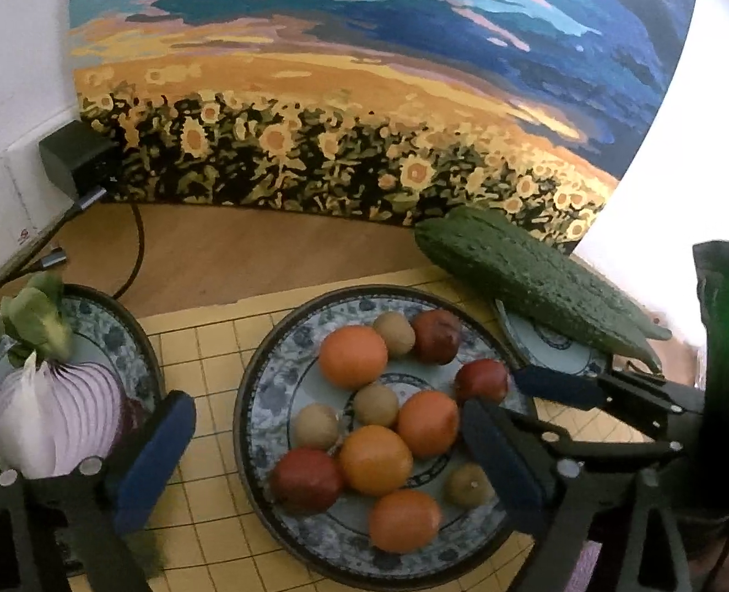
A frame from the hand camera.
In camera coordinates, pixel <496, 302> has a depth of 237 mm.
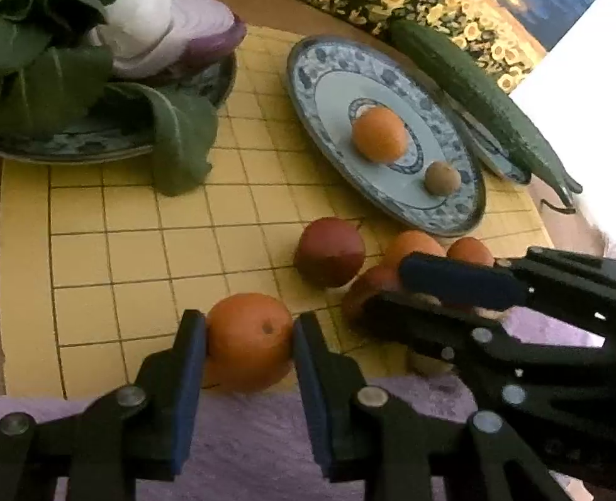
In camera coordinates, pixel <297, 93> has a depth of 214 mm.
